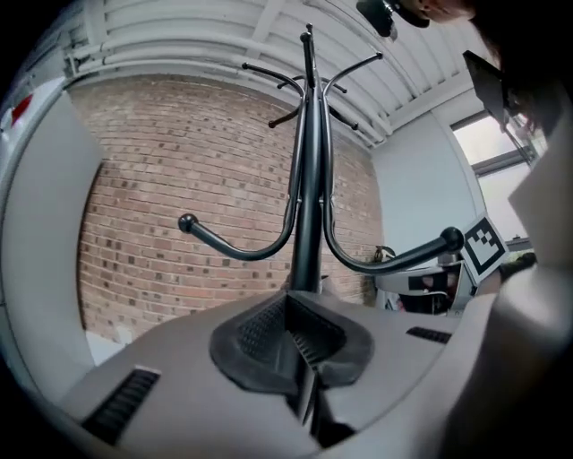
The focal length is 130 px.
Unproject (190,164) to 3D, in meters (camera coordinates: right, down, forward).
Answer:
(-0.574, -0.377, 0.675)

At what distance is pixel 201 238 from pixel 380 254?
1.39 meters

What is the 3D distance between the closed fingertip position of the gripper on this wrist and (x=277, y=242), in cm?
5.0

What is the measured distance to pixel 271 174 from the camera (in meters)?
0.91

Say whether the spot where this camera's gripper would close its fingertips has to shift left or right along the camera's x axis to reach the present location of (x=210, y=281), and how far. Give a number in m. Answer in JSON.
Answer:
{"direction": "left", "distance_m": 0.411}

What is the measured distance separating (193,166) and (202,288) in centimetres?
70.7

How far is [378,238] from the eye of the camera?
139.0 centimetres

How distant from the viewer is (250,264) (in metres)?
0.76

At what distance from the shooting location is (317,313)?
75 millimetres

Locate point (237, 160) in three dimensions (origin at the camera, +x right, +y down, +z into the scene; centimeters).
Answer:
(-31.4, -44.2, 81.2)

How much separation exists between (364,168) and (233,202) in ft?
5.46

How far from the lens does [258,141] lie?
90.0 centimetres

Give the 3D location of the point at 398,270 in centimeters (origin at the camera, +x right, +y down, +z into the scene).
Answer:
(8.8, 3.4, 8.4)

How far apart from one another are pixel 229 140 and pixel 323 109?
0.85 meters

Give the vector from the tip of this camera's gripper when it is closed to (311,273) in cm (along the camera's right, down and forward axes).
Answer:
(1.9, -0.4, 2.6)

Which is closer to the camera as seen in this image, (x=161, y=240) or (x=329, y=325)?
(x=329, y=325)

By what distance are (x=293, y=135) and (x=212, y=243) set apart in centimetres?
125.2

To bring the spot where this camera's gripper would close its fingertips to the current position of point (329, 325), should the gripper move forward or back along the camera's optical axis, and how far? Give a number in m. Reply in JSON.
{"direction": "back", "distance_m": 0.047}

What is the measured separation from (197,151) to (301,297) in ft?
3.22

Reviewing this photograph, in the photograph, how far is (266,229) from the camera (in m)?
0.83

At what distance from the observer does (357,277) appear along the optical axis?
1134 mm

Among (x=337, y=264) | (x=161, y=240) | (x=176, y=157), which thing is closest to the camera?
(x=161, y=240)

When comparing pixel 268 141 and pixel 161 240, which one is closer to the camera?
pixel 161 240

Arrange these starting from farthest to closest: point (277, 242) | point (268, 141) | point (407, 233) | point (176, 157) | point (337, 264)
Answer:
point (407, 233), point (337, 264), point (268, 141), point (176, 157), point (277, 242)

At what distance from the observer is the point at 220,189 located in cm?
74.2

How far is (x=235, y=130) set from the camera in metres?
0.83
